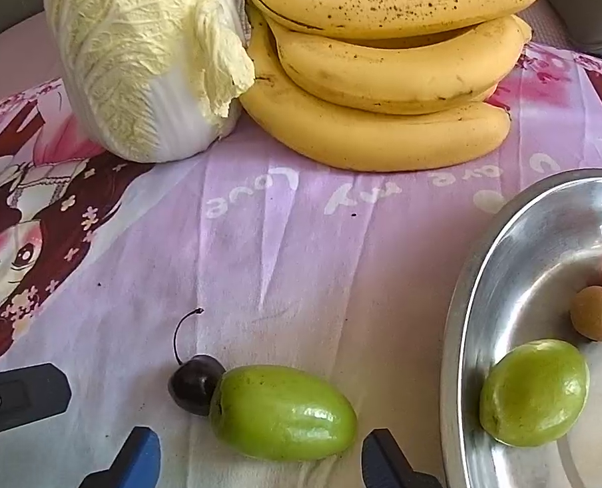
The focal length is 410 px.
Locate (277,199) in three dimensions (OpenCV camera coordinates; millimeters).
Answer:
(-13, -25, 229)

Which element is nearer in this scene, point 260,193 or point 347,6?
point 347,6

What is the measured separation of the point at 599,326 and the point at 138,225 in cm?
25.3

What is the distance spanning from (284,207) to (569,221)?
15.4 cm

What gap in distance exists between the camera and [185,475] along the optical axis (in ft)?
0.485

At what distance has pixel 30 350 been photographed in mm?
195

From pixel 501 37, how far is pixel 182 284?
0.780ft

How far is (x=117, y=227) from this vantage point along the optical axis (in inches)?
9.40

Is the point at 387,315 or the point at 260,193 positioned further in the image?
the point at 260,193

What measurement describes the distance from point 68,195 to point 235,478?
23.8cm

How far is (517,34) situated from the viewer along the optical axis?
8.31 inches

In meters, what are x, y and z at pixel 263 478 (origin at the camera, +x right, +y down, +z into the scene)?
(-0.014, 0.094, 0.145)

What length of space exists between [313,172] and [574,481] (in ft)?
0.691

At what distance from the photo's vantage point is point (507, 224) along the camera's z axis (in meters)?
0.164

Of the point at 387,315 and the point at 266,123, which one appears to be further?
the point at 266,123

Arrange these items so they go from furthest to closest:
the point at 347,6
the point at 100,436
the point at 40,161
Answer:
the point at 40,161 → the point at 347,6 → the point at 100,436

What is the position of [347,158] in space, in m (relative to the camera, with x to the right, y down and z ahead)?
(0.027, -0.049, 0.230)

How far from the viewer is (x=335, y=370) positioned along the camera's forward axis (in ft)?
0.553

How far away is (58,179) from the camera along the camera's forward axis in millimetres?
284

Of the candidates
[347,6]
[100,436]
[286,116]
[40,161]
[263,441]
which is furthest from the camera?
[40,161]

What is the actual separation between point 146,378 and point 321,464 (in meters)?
0.092

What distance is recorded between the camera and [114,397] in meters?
0.172

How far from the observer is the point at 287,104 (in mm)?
225
